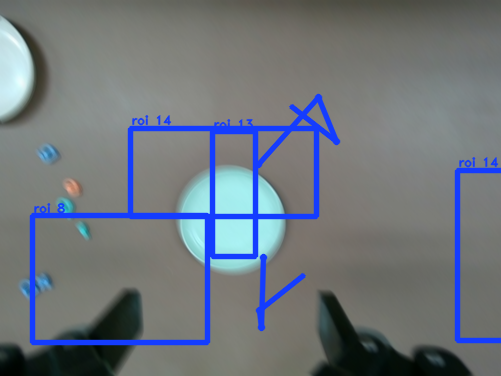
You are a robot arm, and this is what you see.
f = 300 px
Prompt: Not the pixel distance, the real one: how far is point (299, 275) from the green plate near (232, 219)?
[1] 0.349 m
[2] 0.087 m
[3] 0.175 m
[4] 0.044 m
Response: 3

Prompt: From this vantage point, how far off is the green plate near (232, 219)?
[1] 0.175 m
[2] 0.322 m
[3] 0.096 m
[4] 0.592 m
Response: 4

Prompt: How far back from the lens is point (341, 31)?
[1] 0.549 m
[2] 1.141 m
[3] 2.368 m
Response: 1

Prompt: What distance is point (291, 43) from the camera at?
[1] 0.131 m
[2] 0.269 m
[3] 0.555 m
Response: 3

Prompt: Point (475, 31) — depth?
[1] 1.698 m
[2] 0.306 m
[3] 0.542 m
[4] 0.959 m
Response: 3

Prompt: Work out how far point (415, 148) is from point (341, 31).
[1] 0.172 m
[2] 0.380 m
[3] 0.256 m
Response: 3

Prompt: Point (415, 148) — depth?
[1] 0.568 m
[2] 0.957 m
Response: 1

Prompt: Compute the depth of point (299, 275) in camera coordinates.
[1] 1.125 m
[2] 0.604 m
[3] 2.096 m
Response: 2

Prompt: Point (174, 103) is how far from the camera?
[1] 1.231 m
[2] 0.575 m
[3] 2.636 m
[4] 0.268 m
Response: 2

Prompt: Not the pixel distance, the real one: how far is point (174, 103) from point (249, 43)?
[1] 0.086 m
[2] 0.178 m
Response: 2

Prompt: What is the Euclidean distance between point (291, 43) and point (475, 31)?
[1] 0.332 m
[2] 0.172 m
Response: 1

